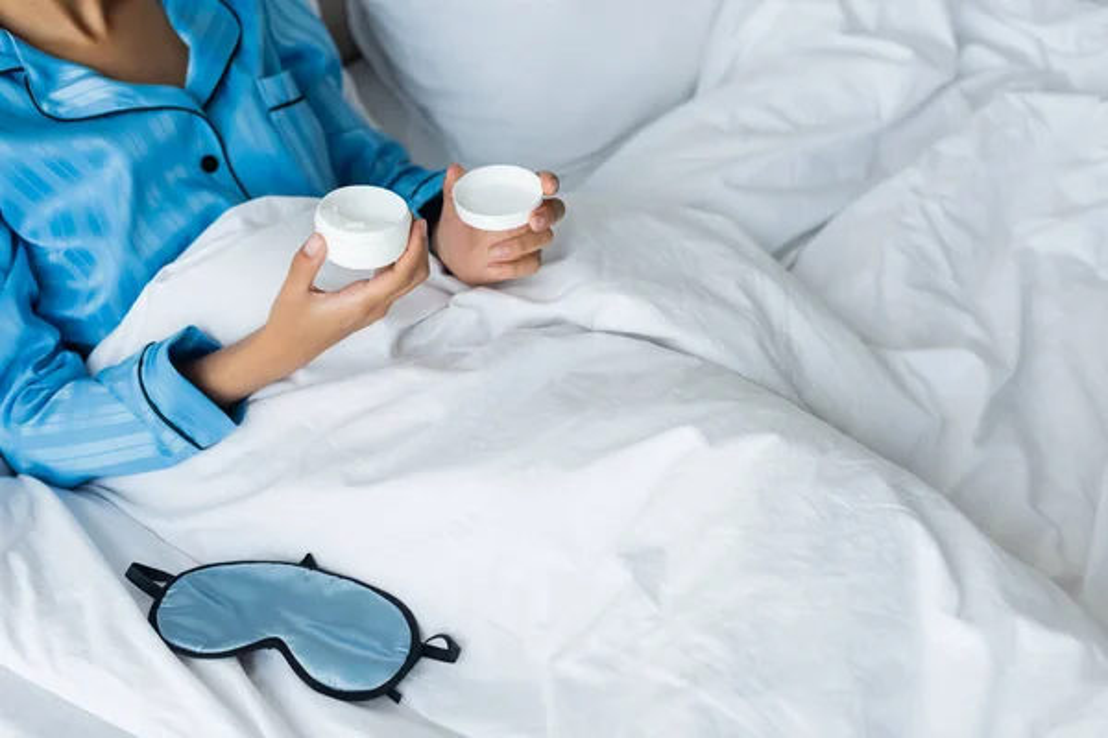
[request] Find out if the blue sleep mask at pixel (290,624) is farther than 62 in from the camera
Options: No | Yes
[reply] No
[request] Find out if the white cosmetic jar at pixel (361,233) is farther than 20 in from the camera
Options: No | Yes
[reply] Yes
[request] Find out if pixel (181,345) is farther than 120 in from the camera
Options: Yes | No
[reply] No
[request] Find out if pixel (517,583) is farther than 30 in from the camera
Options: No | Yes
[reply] Yes
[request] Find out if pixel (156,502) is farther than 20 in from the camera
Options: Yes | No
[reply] Yes
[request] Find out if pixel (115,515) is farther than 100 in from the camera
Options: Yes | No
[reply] No
